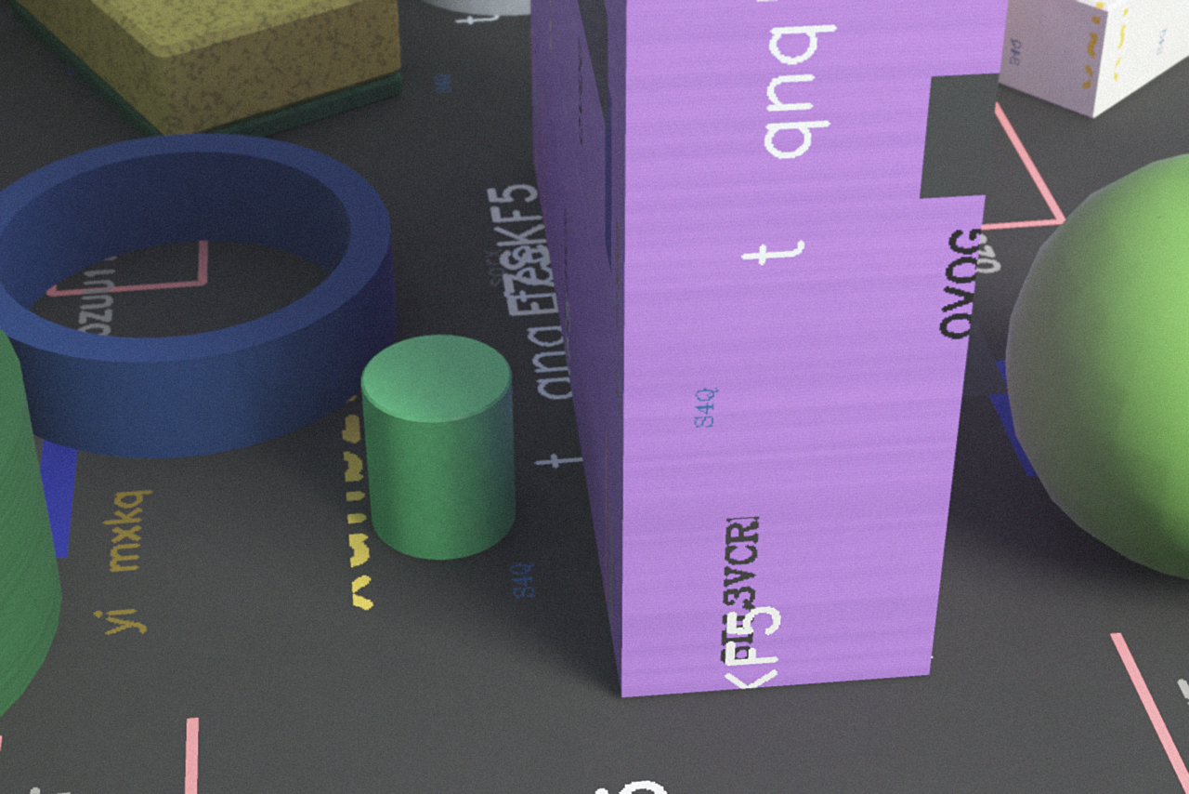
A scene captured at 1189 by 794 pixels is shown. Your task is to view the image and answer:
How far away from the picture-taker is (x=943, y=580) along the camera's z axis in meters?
0.42

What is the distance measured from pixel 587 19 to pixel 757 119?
6.1cm

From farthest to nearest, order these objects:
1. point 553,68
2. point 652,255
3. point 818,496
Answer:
point 553,68 > point 818,496 > point 652,255

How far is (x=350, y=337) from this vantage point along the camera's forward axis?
0.46m

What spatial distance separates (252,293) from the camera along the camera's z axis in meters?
0.50

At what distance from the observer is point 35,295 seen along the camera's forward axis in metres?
0.50

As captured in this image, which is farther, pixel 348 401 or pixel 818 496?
pixel 348 401

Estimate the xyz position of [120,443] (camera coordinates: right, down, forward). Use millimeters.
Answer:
(-97, 10, 453)

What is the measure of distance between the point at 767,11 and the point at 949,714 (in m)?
0.14

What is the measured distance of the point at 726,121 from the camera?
0.33 m

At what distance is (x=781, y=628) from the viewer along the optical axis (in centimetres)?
39.0

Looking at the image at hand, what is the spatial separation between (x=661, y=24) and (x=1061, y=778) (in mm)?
151

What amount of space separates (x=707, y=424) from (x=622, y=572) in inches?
1.31

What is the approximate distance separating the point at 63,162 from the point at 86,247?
0.02 metres

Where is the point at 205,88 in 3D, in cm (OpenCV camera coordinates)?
(-9.5, -7.6, 54.4)

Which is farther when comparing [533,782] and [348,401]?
[348,401]

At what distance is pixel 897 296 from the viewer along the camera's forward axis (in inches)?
13.82

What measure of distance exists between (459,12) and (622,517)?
0.28m

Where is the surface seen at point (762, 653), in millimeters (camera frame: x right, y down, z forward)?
(30, 45, 393)

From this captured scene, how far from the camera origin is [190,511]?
1.444ft

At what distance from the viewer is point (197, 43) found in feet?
1.76

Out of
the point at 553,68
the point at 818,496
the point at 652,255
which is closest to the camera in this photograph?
the point at 652,255
